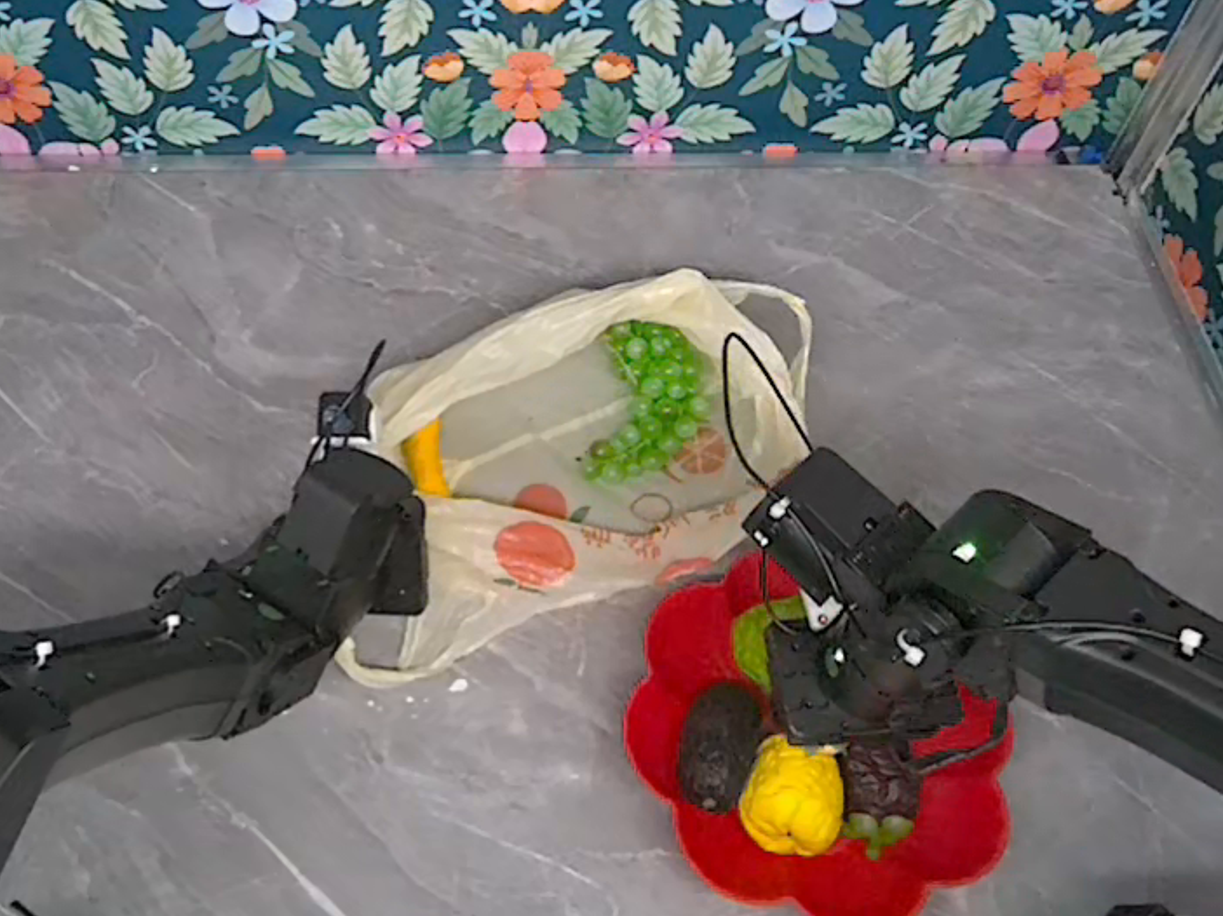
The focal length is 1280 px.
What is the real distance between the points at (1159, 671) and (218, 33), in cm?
89.6
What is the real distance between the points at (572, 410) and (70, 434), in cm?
41.2
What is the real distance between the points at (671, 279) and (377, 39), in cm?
37.5
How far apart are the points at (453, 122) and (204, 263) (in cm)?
27.4
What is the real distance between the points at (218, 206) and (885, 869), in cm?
77.3
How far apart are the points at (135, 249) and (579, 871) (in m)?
0.66
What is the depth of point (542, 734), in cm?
89.1
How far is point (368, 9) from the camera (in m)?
1.13
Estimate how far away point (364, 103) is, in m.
1.22
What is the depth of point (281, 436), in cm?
104.2
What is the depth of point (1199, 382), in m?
1.12
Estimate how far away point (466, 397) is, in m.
0.95
